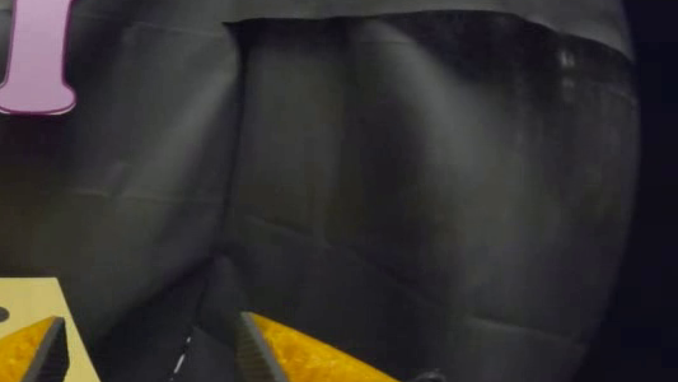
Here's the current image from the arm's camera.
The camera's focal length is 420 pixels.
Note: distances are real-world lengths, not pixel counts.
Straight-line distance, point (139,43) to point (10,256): 0.599 metres.
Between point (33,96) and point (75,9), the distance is 0.224 metres.
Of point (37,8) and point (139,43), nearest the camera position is point (37,8).
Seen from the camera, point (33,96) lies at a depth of 0.611 metres.
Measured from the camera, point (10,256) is 0.655 metres away.
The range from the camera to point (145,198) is 0.851 metres.
